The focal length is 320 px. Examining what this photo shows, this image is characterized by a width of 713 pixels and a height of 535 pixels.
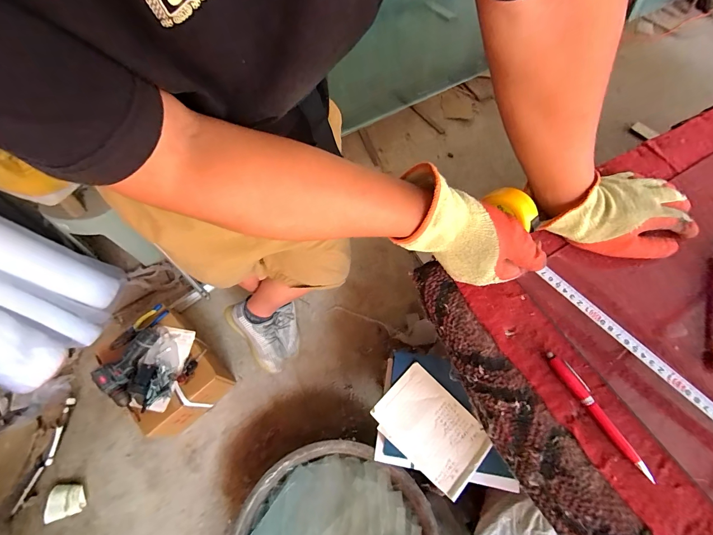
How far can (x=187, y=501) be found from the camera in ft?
3.305

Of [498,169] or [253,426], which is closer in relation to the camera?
[253,426]

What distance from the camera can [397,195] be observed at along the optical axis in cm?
31.7

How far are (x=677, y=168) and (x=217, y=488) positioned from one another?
1387 millimetres

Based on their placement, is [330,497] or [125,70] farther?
[330,497]

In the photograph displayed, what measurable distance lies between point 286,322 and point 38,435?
89.1 centimetres

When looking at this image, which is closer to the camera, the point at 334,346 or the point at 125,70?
the point at 125,70

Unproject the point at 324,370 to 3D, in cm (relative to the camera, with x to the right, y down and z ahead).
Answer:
(-11.9, 38.2, 117.4)

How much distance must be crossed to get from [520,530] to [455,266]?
0.873 m

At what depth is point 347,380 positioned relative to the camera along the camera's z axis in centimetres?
115.6

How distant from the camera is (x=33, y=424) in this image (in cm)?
107.1

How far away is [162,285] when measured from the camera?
50.23 inches

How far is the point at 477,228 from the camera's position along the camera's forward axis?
328 millimetres

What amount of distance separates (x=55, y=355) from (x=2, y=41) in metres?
1.382

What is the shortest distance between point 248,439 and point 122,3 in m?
1.197

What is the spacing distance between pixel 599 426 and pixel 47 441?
154.6 centimetres

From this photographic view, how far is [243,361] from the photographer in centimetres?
118.5

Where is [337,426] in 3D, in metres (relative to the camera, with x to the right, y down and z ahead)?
(-0.064, 0.543, 1.084)

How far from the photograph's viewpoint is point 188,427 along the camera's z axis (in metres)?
1.069

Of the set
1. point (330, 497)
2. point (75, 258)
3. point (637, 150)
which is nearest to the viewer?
point (637, 150)

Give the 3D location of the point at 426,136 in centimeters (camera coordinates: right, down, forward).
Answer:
(36.8, -69.3, 167.8)

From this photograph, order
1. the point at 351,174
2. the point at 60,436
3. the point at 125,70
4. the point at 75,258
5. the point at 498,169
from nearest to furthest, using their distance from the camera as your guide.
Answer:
the point at 125,70 → the point at 351,174 → the point at 60,436 → the point at 75,258 → the point at 498,169

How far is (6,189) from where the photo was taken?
883mm
